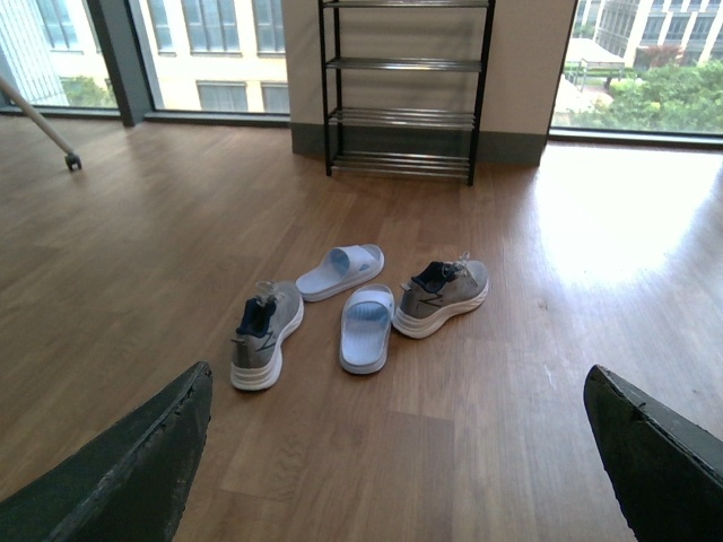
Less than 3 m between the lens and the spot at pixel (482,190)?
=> Yes.
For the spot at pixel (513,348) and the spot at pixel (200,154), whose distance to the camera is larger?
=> The spot at pixel (200,154).
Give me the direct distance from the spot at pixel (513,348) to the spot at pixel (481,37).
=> Roughly 1.00 m.
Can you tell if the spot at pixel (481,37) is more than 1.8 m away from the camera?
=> No.
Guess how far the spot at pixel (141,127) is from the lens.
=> Roughly 2.07 m.
